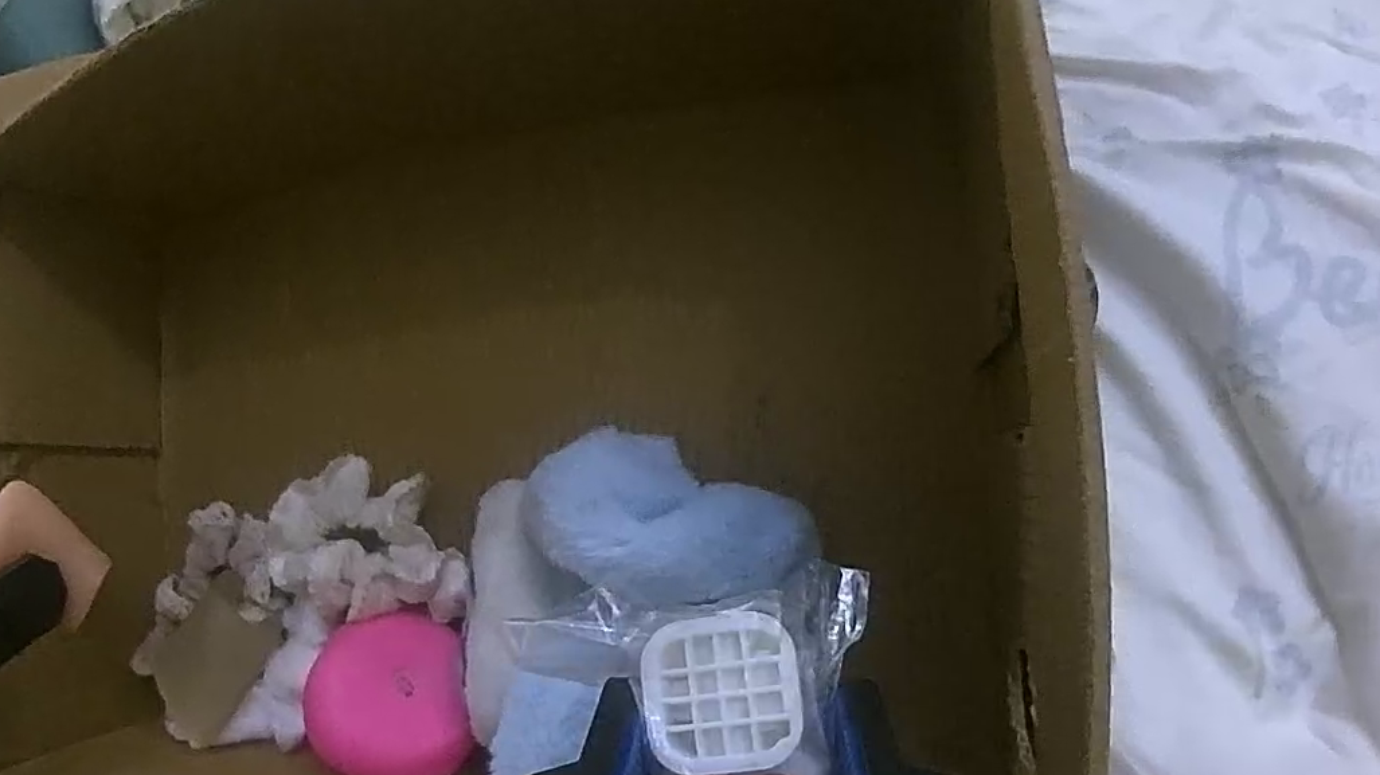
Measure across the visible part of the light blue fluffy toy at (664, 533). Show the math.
True size ≈ 2.8 cm
Edges: (630, 600), (693, 477)
Size in the image = √((693 − 630)² + (600 − 477)²) = 138 px
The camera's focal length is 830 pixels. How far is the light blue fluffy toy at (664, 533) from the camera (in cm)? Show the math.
Depth = focal length × true size ÷ size in the image = 830 × 2.8 ÷ 138 = 16.8 cm
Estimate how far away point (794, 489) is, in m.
0.203
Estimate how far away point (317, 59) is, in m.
0.155
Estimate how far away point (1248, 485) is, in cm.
20.2
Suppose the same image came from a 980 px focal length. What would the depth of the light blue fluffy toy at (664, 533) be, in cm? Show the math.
Depth = focal length × true size ÷ size in the image = 980 × 2.8 ÷ 138 = 19.9 cm
